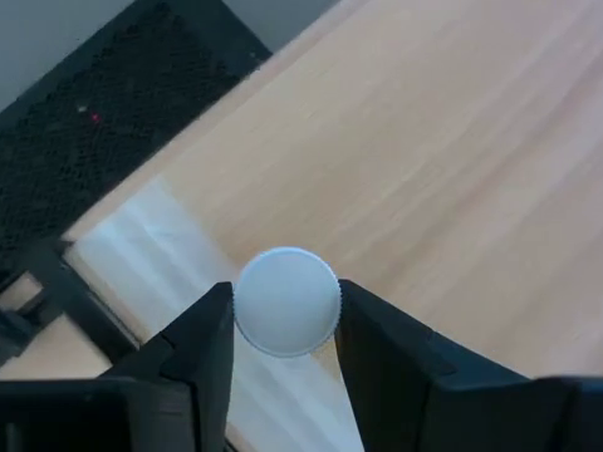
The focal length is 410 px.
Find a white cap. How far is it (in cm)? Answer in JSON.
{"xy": [285, 288], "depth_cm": 9.8}
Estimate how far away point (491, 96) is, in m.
0.18
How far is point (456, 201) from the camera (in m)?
0.18
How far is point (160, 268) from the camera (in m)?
0.17
